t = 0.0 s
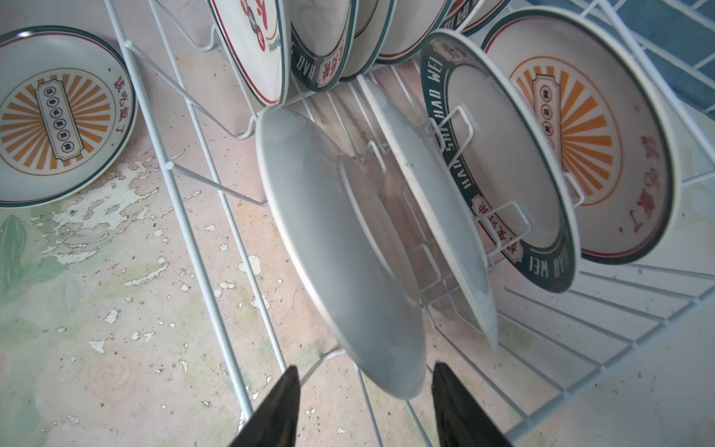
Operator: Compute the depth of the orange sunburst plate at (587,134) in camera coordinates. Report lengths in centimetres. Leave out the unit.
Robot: 16.1
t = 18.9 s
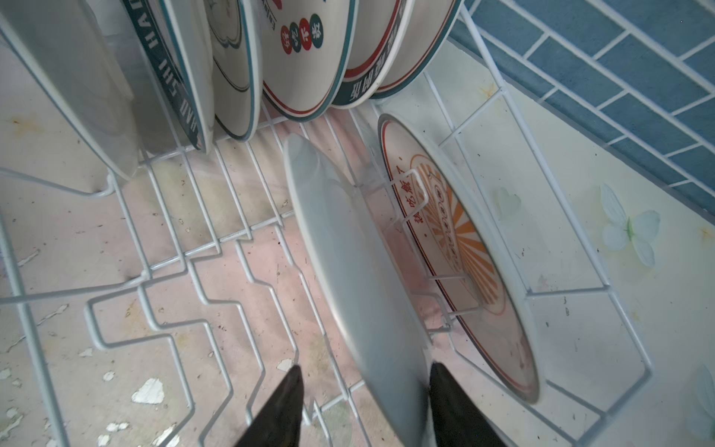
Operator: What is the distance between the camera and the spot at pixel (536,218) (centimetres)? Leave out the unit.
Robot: 30.7
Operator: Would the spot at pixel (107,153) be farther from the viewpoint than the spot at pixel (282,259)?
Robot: nope
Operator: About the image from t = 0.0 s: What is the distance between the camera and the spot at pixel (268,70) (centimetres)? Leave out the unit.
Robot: 21.1
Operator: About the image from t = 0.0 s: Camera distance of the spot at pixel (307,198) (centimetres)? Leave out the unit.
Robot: 9.4
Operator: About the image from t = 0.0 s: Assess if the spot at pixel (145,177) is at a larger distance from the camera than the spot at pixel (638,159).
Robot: yep
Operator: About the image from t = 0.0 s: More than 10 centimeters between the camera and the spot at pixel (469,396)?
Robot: nope
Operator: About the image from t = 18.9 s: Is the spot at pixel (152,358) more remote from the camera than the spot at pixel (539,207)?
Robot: nope
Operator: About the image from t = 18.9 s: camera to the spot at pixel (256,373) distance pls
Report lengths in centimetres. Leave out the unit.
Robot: 21.3
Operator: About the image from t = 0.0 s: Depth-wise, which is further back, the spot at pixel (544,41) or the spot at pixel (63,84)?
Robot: spot at pixel (63,84)
